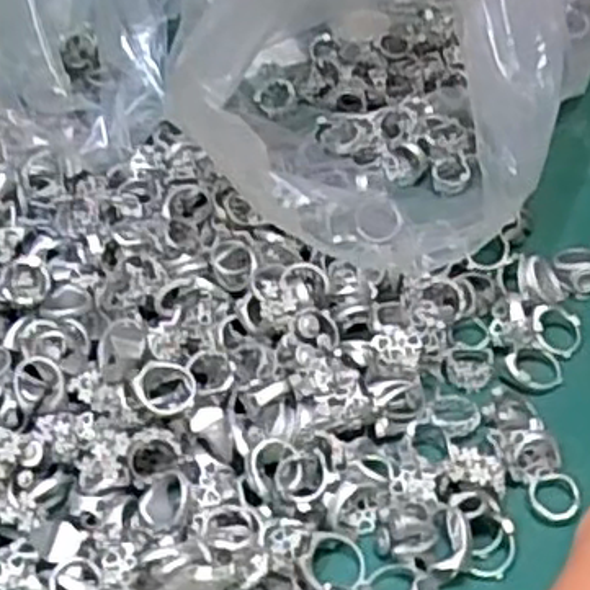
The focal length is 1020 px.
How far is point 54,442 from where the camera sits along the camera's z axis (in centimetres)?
42.5

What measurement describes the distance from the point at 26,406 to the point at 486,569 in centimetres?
19.8

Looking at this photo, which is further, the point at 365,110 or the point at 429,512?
the point at 365,110

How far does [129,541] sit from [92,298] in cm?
11.7

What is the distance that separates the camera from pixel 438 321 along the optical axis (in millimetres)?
471

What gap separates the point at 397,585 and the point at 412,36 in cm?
38.3

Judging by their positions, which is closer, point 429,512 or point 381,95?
point 429,512

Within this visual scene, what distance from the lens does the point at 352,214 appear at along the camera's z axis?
0.515m

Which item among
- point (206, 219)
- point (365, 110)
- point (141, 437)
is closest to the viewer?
point (141, 437)

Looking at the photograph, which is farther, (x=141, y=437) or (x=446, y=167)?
(x=446, y=167)

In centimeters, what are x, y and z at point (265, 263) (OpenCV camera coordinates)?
(-1.4, -1.4, 47.5)

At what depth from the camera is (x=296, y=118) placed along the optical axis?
610 mm

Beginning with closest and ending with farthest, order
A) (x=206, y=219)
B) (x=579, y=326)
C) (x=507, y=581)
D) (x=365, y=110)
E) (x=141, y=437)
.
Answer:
(x=507, y=581) → (x=141, y=437) → (x=579, y=326) → (x=206, y=219) → (x=365, y=110)

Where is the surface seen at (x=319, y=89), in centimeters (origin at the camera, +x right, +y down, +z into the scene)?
(1.5, -12.8, 63.0)

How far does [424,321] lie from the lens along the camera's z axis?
463mm

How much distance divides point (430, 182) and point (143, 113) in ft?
0.535

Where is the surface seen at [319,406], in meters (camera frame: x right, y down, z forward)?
(0.010, 0.046, 0.428)

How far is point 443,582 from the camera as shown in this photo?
390mm

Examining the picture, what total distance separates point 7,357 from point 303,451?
0.132 metres

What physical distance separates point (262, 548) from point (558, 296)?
0.620 feet

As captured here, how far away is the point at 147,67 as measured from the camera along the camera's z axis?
555 millimetres

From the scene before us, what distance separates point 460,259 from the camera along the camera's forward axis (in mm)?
500

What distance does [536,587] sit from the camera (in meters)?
0.390
